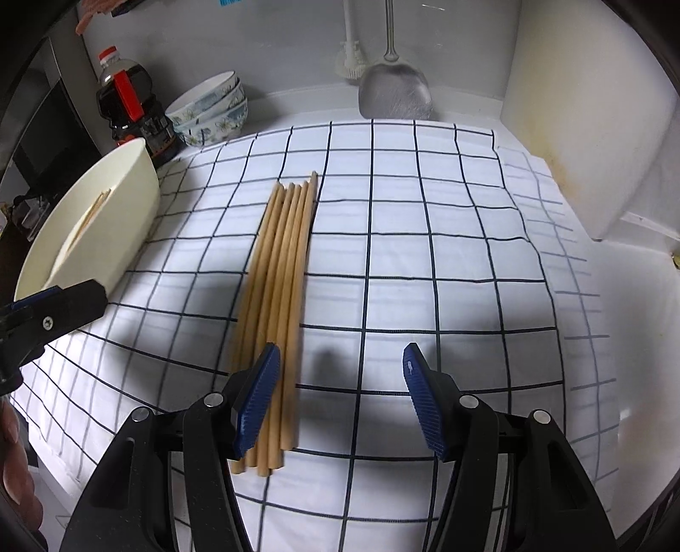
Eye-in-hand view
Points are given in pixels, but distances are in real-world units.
Q1. How far are the point at (403, 248) and the point at (311, 75) from each other?
A1. Looks like 12.9 inches.

Q2. Which is nearer in depth, the point at (415, 178) or the point at (403, 248)?
A2. The point at (403, 248), I think.

Q3. Tell me if the point at (230, 220) is nearer to the camera than 4.4 inches.
A3. no

Q4. Pick the farther one: the point at (311, 75) or the point at (394, 283).
A4. That's the point at (311, 75).

Q5. Is the point at (517, 207) out past 3 inches from the camera?
A5. yes

Q6. So how far away from us is the point at (344, 409) in this picture?
A6. About 5.4 inches from the camera.

